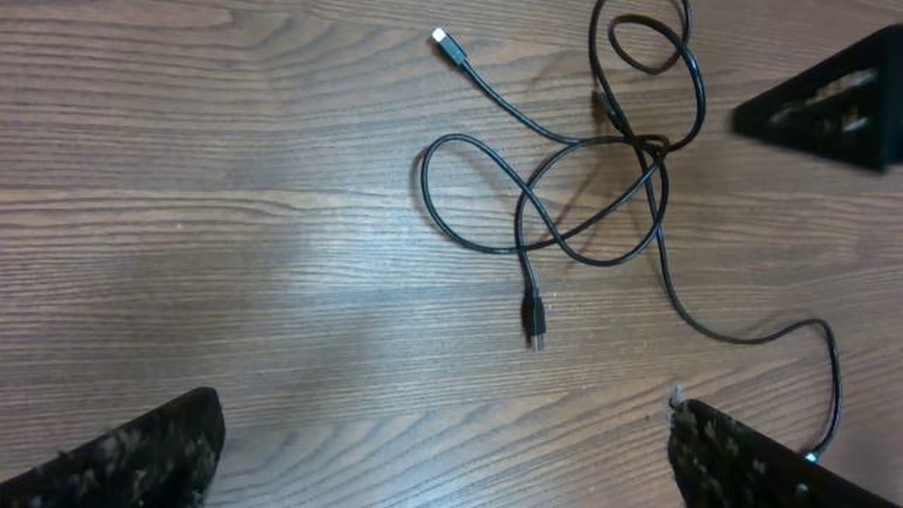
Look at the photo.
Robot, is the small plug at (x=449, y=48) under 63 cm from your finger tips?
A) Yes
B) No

A

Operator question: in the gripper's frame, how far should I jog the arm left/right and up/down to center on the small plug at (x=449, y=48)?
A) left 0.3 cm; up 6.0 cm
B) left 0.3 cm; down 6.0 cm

A

